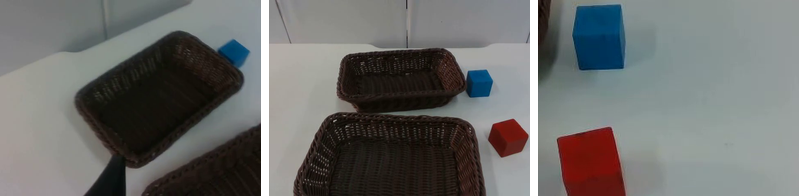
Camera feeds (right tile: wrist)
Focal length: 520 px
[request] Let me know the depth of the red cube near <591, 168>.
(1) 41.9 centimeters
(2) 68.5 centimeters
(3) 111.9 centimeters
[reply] 1
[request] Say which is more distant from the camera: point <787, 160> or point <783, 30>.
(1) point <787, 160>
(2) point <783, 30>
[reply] 2
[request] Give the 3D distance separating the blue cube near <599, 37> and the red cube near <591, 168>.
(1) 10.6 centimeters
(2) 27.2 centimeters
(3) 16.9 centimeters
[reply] 3
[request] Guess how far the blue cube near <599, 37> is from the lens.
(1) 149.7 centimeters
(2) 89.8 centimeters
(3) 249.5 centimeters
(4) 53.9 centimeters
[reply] 4
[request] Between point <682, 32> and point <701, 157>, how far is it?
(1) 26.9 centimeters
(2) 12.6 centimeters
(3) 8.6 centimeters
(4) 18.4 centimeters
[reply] 4
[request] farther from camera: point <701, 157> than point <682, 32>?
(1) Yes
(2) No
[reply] 2
